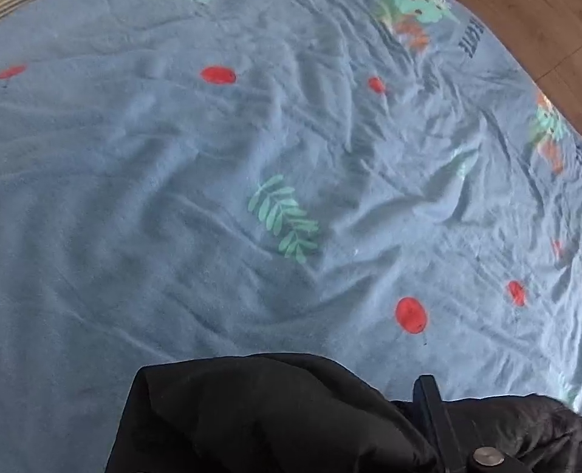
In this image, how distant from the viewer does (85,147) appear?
298 mm

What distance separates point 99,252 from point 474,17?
1.226 m

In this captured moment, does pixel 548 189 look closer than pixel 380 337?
No

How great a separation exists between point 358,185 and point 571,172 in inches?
36.21

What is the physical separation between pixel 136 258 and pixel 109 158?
10.2 cm

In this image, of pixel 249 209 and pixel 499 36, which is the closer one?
pixel 249 209

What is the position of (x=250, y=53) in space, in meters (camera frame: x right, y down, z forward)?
(-0.066, -0.255, 0.477)

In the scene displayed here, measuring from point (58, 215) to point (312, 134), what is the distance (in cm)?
29.7

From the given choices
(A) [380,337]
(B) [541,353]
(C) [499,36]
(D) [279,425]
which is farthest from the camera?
(C) [499,36]

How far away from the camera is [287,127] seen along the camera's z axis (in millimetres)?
426

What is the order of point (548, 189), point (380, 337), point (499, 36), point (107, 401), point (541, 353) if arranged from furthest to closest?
point (499, 36), point (548, 189), point (541, 353), point (380, 337), point (107, 401)

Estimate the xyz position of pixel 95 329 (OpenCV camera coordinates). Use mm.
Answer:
(-142, 59, 234)

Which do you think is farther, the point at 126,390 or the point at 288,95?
the point at 288,95

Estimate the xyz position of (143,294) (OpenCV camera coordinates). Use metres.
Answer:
(-0.111, 0.039, 0.263)

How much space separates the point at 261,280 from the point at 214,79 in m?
0.259

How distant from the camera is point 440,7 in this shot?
2.903ft

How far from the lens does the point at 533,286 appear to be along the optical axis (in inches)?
21.33

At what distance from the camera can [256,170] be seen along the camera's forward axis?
1.211 feet

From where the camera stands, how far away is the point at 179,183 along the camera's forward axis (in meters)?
0.322

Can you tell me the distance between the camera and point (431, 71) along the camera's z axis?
0.762 meters

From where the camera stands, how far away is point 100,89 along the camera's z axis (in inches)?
13.22

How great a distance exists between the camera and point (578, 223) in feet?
2.782

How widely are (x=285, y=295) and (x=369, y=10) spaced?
2.532ft
